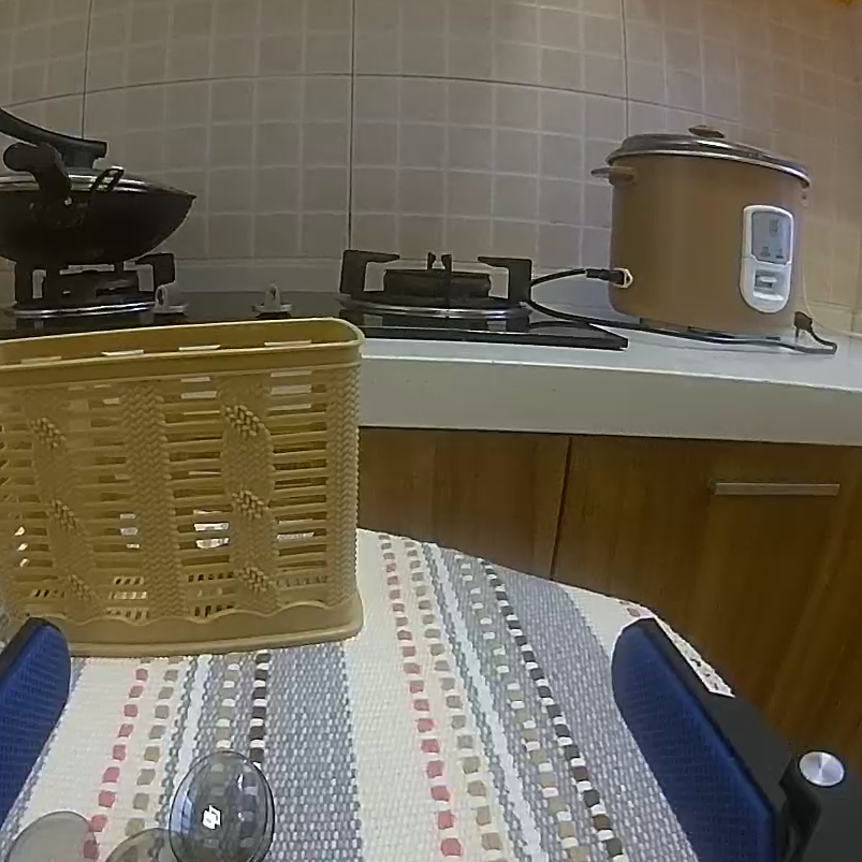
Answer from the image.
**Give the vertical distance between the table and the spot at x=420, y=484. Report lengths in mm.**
0

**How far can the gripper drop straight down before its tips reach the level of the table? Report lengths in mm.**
119

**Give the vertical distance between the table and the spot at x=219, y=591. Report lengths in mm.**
33

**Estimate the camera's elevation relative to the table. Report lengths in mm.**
198

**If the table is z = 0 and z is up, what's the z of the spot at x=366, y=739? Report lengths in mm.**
0

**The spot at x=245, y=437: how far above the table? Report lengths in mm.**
108

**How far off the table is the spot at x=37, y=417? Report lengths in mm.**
123

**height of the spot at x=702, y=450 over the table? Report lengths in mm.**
26

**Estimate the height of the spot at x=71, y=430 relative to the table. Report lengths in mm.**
116

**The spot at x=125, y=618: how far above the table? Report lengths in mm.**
20

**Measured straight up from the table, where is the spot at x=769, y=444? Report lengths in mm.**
34

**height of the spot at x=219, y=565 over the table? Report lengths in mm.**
47

